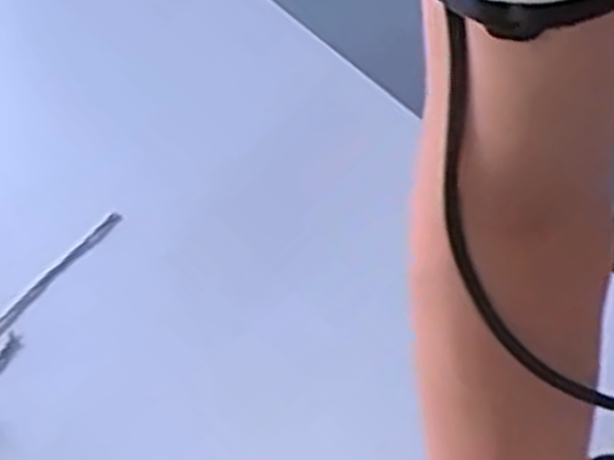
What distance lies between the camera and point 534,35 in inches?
10.72

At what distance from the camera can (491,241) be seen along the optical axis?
325mm

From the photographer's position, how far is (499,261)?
12.98 inches

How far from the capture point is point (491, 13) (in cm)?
27.2

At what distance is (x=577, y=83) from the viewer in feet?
0.956
